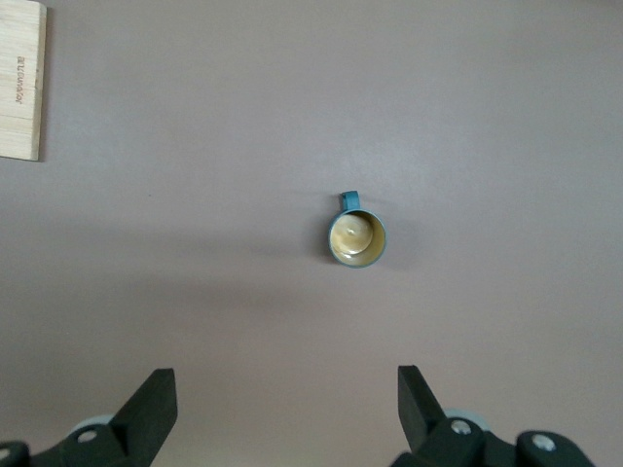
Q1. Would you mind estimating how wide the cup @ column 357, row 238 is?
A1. 0.089 meters.

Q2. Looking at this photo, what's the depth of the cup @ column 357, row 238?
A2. 0.611 meters.

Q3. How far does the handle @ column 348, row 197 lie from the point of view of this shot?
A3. 0.580 meters.

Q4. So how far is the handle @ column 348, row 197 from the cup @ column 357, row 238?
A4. 0.073 meters.

